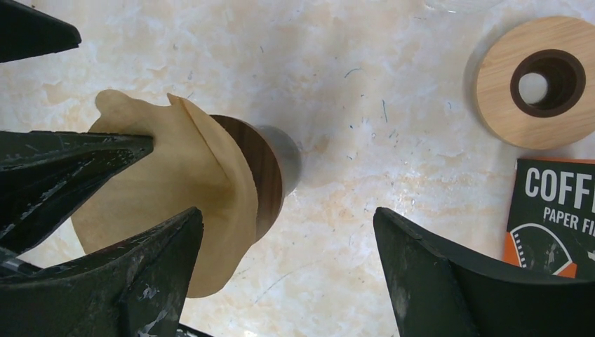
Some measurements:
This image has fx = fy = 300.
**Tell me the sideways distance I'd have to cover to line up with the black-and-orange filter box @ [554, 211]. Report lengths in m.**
0.221 m to the right, approximately.

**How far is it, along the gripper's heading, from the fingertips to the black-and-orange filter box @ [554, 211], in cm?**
5.6 cm along the approach axis.

